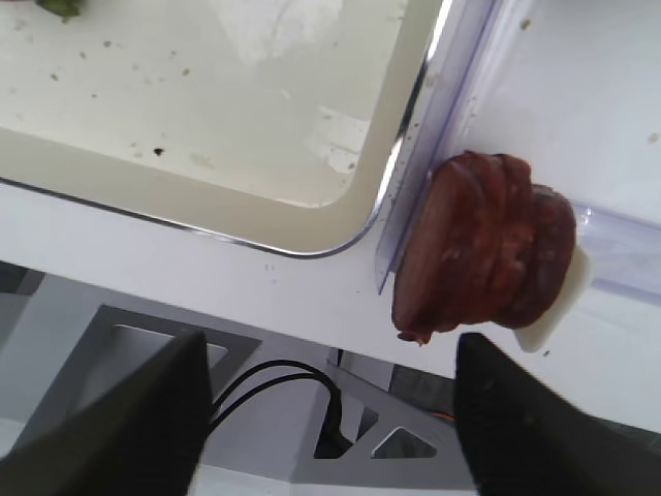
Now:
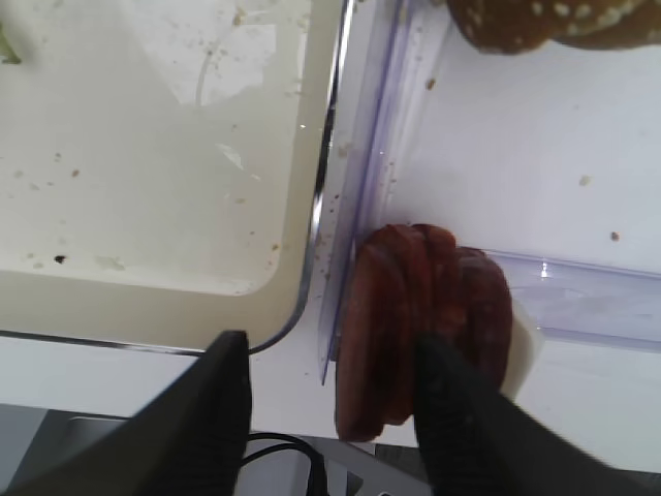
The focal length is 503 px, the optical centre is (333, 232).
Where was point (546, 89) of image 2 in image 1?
[634, 43]
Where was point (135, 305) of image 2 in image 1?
[220, 202]
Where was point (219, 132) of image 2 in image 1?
[320, 48]
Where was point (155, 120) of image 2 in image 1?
[265, 29]
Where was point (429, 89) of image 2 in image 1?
[523, 29]
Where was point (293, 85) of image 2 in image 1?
[398, 10]
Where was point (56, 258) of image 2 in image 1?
[155, 151]
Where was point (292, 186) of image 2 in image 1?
[378, 109]
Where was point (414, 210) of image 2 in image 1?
[488, 145]
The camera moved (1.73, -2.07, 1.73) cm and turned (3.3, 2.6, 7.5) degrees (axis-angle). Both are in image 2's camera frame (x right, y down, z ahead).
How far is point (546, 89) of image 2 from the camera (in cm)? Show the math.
Match in image 1: (634, 43)
Lens distortion: small
Without the rotation = (634, 43) rotated by (-3.3, -2.6, -7.5) degrees = (574, 45)
Parallax in y = 45 - 89 = -44 px
Pixels from centre = 45 - 232 = -187 px
Depth = (focal length * move down - pixels from centre * move ahead) / parallax = (503 * (-2.07) - (-187) * 1.73) / (-44) = (-1041.21 - (-323.51)) / (-44) = -717.7 / (-44) = 16.3 cm
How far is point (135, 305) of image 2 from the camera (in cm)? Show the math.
Match in image 1: (220, 202)
Lens distortion: small
Without the rotation = (220, 202) rotated by (-3.3, -2.6, -7.5) degrees = (195, 247)
Parallax in x = 195 - 135 = 60 px
Pixels from centre = 195 - 333 = -138 px
Depth = (focal length * move right - pixels from centre * move ahead) / parallax = (503 * 1.73 - (-138) * 1.73) / 60 = (870.19 - (-238.74)) / 60 = 1108.93 / 60 = 18.5 cm
